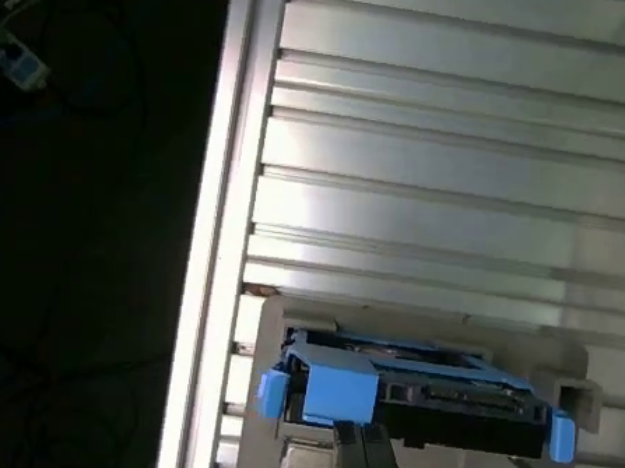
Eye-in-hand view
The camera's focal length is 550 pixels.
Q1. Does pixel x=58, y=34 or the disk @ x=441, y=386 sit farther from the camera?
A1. pixel x=58, y=34

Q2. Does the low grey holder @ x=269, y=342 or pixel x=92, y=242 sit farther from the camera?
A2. pixel x=92, y=242

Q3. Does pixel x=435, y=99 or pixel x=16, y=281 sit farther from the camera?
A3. pixel x=16, y=281

